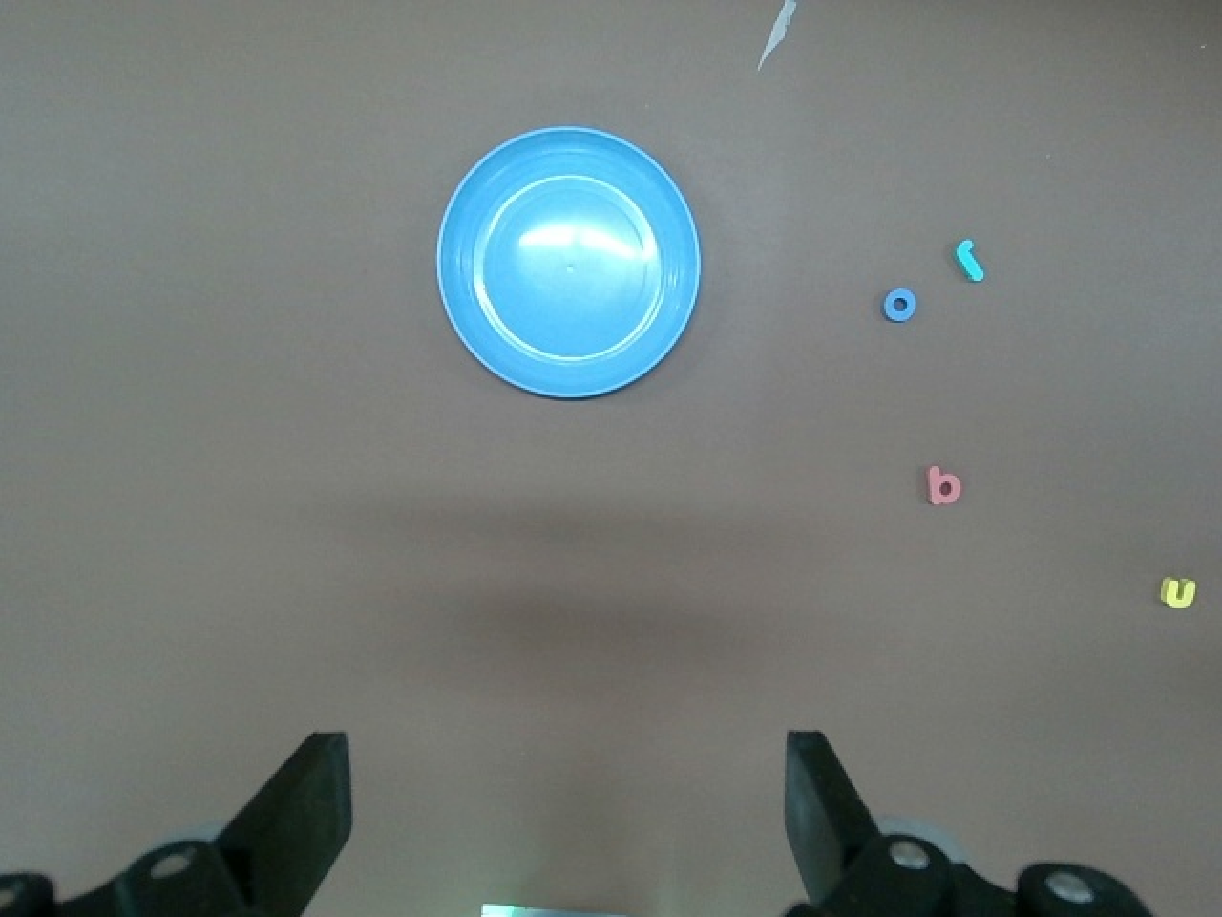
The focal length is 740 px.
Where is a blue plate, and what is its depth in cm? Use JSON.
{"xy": [566, 243], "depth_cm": 56.8}
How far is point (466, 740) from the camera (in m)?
0.643
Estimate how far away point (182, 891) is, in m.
0.098
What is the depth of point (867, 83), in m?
0.552
